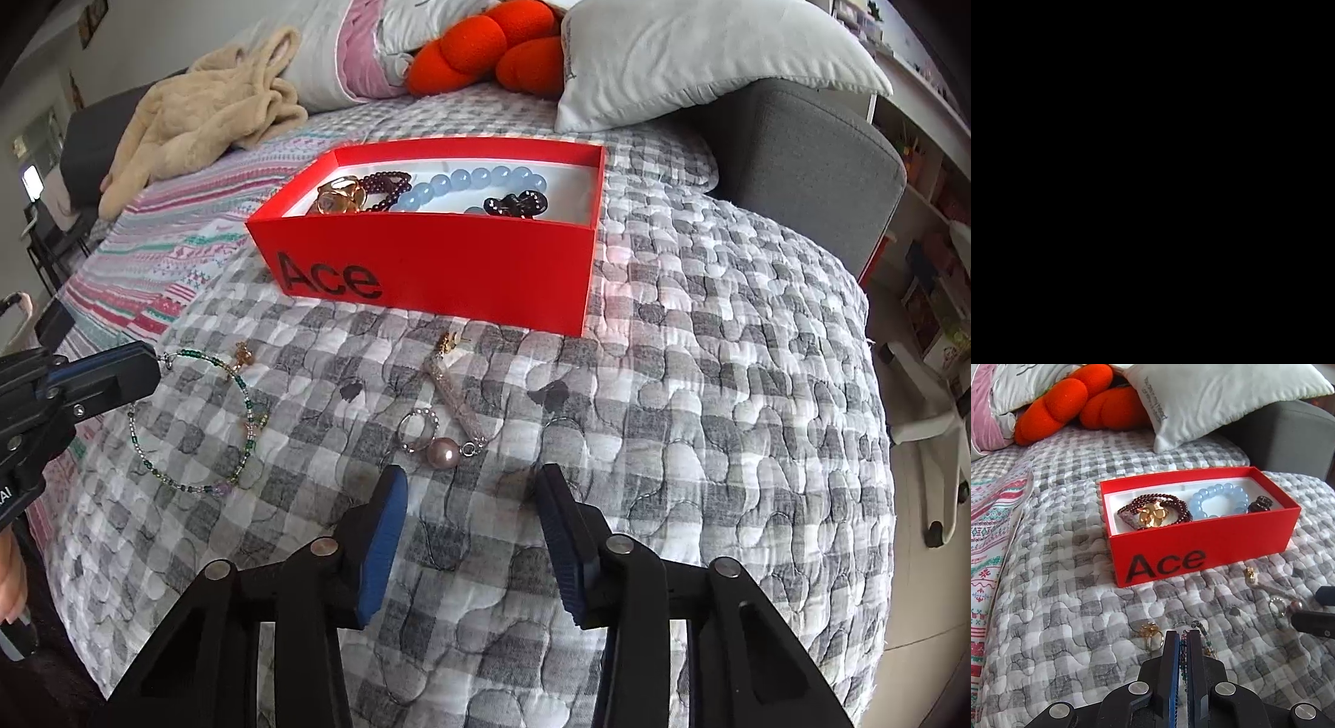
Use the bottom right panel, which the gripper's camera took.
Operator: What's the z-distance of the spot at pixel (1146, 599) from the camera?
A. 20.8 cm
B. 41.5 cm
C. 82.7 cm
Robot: A. 20.8 cm
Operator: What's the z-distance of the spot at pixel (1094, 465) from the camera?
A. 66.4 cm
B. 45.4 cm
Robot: B. 45.4 cm
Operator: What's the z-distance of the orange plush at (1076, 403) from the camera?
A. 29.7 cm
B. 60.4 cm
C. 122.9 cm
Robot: B. 60.4 cm
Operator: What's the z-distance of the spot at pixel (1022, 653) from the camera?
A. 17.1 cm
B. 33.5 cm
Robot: A. 17.1 cm
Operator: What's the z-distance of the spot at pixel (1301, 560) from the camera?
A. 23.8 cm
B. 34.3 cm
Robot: A. 23.8 cm
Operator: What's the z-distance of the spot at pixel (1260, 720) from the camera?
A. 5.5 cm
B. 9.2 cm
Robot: A. 5.5 cm
